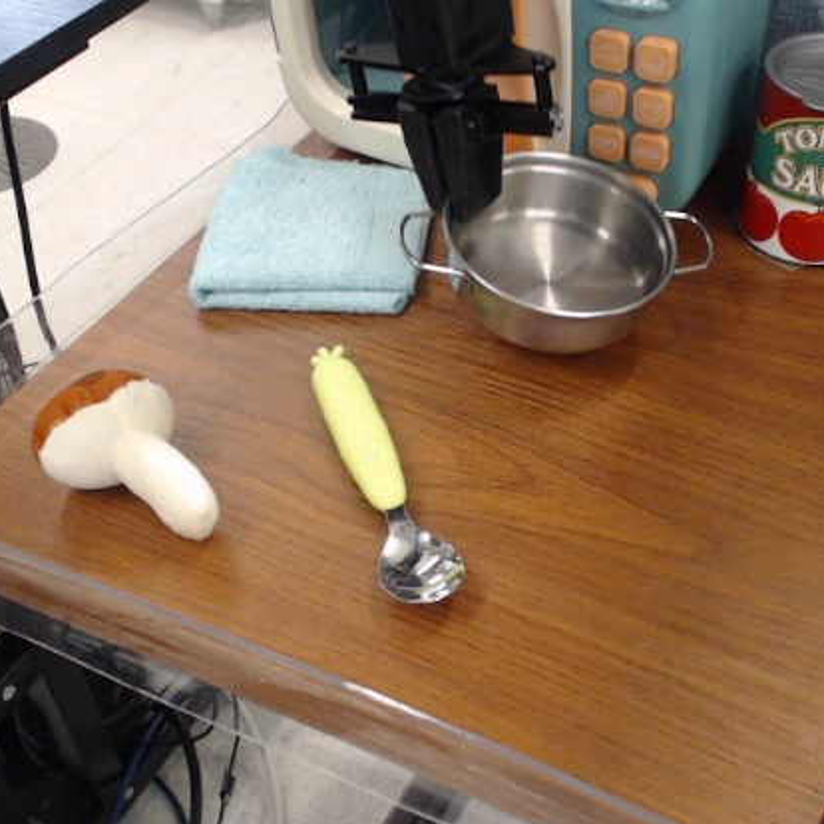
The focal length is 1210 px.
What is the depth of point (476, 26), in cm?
48.0
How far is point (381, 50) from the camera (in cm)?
50.9
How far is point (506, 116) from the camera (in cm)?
48.3
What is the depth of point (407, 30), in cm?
47.6
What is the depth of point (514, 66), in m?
0.47
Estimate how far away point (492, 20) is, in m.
0.49
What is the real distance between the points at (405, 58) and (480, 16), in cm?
3.4
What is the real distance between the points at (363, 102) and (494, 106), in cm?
6.7
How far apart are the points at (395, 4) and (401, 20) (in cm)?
0.6
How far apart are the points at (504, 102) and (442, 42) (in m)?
0.03
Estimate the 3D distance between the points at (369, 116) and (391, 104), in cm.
1.5
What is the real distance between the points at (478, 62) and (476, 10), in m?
0.02
